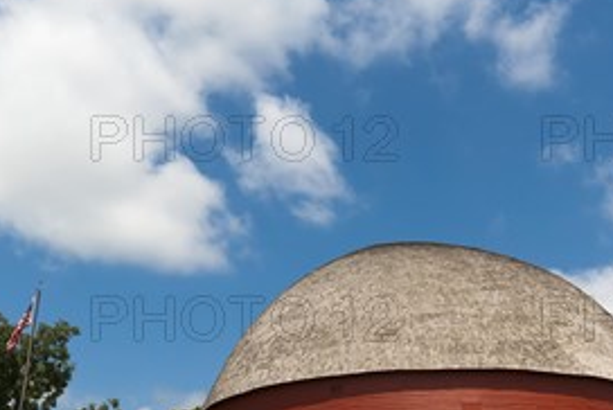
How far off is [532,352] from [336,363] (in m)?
6.81

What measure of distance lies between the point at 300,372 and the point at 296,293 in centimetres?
578

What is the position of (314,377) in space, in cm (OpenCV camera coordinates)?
(28, 608, 3208)

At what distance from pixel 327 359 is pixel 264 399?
300cm

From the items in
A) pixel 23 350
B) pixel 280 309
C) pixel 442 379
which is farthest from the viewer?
pixel 23 350

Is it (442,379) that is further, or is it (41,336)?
(41,336)

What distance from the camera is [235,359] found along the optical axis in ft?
123

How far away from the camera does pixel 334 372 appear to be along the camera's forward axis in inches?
1248

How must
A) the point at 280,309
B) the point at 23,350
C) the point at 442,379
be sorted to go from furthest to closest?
the point at 23,350 → the point at 280,309 → the point at 442,379

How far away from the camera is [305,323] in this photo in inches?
1376

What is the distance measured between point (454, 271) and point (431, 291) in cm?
193

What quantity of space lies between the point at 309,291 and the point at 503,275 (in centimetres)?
774

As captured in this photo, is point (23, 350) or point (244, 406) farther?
point (23, 350)

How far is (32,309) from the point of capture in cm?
3673

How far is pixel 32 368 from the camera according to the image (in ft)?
174

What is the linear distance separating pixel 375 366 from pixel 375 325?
2062mm

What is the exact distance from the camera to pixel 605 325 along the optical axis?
36.0 metres

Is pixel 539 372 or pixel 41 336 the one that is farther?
pixel 41 336

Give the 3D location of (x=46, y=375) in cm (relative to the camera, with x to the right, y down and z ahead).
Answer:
(-1508, 992, 5311)

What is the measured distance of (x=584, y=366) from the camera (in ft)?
106

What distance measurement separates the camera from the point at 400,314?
3312cm

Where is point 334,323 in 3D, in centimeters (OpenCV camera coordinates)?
(105, 442, 3391)

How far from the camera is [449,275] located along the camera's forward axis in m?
35.1
